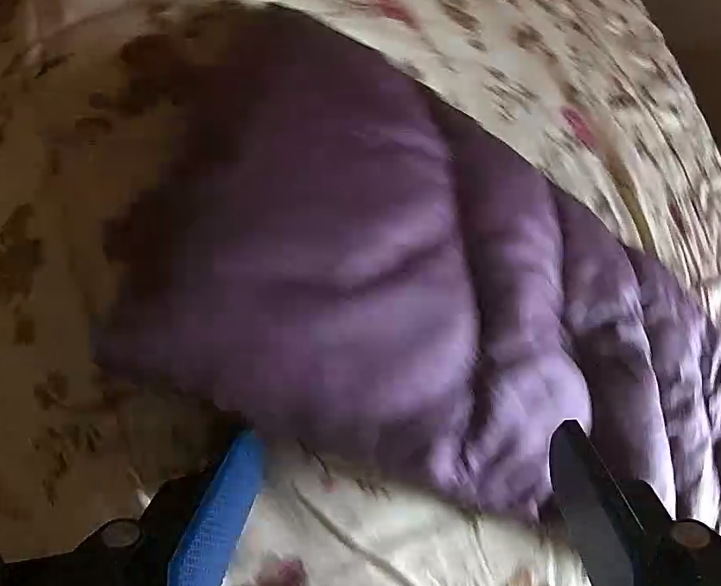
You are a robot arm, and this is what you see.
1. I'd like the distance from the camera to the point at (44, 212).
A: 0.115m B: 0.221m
A
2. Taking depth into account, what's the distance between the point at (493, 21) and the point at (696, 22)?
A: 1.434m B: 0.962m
A
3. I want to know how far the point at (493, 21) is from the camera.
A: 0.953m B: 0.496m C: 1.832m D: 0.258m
D
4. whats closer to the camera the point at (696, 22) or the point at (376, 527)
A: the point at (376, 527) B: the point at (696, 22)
A
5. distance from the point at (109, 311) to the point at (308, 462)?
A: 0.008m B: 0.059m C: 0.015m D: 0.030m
B
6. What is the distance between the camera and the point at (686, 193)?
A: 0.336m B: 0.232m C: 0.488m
A
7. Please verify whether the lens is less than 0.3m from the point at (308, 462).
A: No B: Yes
B
